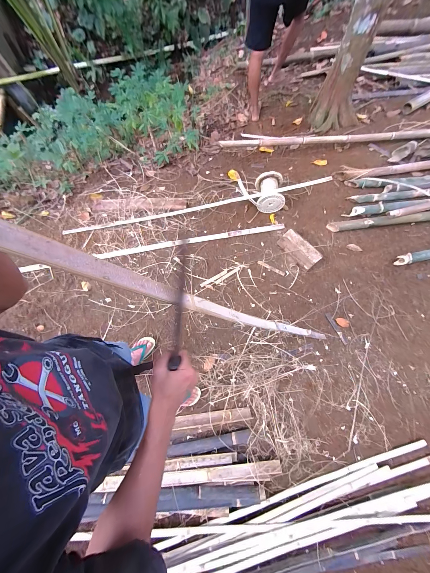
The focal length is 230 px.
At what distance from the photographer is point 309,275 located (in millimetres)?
1548

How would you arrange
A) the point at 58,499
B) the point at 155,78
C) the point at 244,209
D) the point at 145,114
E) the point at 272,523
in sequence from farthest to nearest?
1. the point at 155,78
2. the point at 145,114
3. the point at 244,209
4. the point at 272,523
5. the point at 58,499

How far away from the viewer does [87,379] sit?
405mm

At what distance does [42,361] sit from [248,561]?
59.32 inches

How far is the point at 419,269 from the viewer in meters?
1.548

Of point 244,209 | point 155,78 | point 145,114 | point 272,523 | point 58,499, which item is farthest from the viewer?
point 155,78

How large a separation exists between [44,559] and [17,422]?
0.111 meters

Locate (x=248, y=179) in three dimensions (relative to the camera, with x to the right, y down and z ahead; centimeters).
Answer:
(25.6, -83.6, 179.0)

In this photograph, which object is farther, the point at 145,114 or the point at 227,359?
the point at 145,114

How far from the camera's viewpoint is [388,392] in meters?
1.320

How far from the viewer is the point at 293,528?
1121 millimetres

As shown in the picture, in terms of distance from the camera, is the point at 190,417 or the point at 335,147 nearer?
the point at 190,417

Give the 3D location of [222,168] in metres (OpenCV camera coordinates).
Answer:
(0.059, -0.973, 1.891)

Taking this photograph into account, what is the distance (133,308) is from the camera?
147.7cm

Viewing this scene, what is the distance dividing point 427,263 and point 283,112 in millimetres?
1728

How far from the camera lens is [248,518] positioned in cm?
113.2

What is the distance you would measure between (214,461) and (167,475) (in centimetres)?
25.0

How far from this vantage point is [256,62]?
1.749 metres

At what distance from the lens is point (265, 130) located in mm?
2028

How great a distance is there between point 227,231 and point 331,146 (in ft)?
3.668

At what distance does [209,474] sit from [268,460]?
1.061 feet

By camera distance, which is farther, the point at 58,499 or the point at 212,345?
the point at 212,345

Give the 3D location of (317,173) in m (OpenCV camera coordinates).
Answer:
(0.804, -0.887, 1.801)
